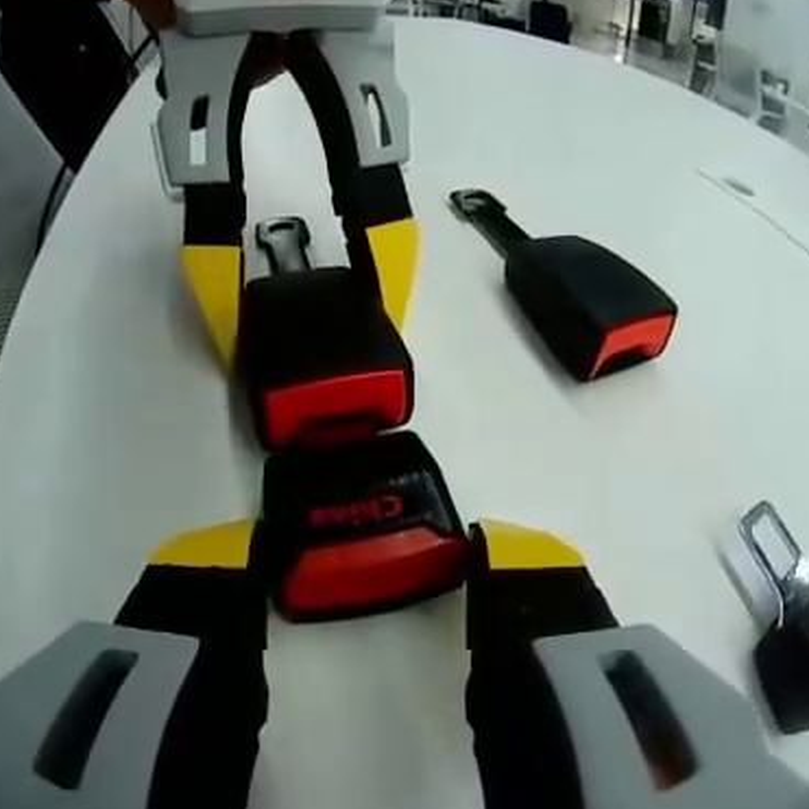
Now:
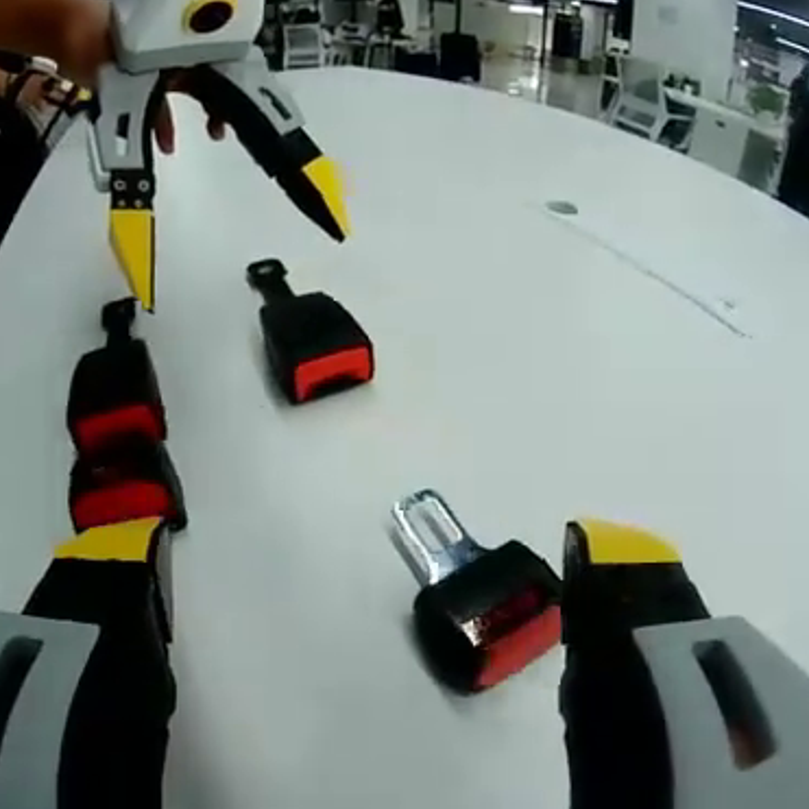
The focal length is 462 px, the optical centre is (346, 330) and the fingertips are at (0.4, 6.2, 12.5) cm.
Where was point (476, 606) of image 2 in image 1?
out of view
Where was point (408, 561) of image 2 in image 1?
[738, 587]
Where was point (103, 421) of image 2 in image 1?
[315, 394]
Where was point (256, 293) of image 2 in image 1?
[468, 227]
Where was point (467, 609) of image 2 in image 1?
out of view
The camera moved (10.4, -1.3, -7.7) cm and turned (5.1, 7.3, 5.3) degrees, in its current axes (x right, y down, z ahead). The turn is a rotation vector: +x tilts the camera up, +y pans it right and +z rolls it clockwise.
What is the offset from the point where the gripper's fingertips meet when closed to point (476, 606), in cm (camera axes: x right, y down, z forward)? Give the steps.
Match in image 1: out of view, so can't triangulate
Estimated depth ~ 13.6 cm
Right of the camera ~ 4.5 cm
Down from the camera ~ 9.7 cm
Offset = (right, down, depth) - fingertips = (4.5, 9.7, 13.6) - (0.4, 6.2, 12.5) = (4.1, 3.5, 1.1) cm
Is that point where the fingertips would close? no
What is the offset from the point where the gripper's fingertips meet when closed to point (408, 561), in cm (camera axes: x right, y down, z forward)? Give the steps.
Match in image 1: (738, 587)
Lens distortion: too large to triangulate
Estimated depth ~ 18.4 cm
Right of the camera ~ 2.7 cm
Down from the camera ~ 10.2 cm
Offset = (right, down, depth) - fingertips = (2.7, 10.2, 18.4) - (0.4, 6.2, 12.5) = (2.3, 4.0, 5.9) cm
Is that point where the fingertips would close? no
